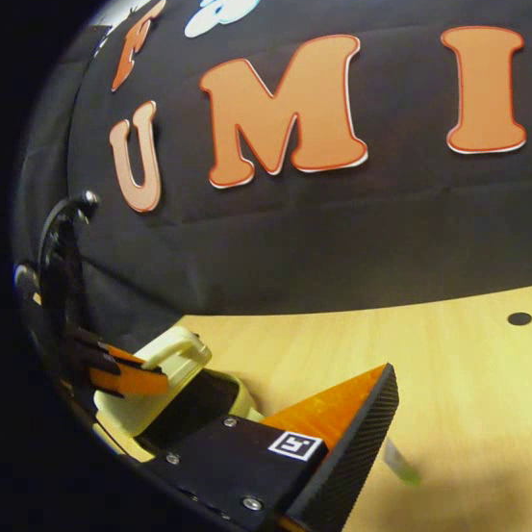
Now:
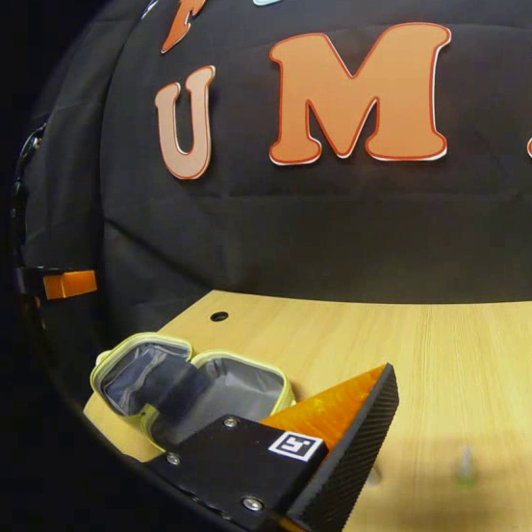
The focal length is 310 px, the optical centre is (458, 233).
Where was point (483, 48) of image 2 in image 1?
[394, 50]
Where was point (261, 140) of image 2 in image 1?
[201, 167]
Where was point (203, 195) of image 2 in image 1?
[160, 225]
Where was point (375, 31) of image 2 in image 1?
[291, 49]
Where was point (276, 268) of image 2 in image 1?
[234, 288]
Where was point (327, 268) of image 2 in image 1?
[279, 283]
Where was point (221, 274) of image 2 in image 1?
[189, 299]
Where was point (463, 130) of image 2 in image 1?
[381, 133]
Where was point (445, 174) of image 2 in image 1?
[372, 178]
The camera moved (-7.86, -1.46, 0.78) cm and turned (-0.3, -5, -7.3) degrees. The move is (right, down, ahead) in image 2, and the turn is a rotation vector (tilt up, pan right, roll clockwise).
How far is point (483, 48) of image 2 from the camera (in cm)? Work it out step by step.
In image 1: (394, 50)
Lens distortion: too large to triangulate
Estimated depth ≈ 48.4 cm
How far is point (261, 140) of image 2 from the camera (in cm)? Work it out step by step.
In image 1: (201, 167)
Lens distortion: too large to triangulate
Estimated depth ≈ 52.7 cm
